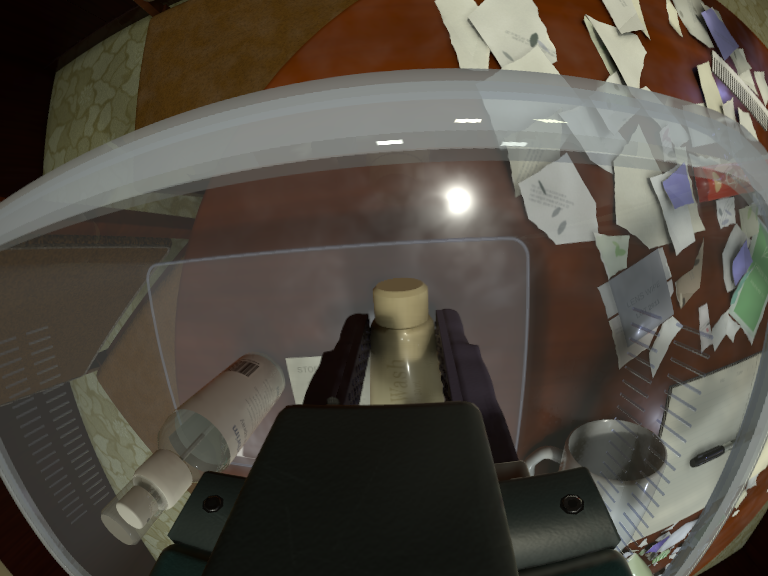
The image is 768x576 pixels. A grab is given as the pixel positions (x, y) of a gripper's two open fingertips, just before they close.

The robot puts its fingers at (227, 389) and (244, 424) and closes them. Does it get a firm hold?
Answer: No

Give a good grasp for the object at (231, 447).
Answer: [[199, 363], [274, 438]]

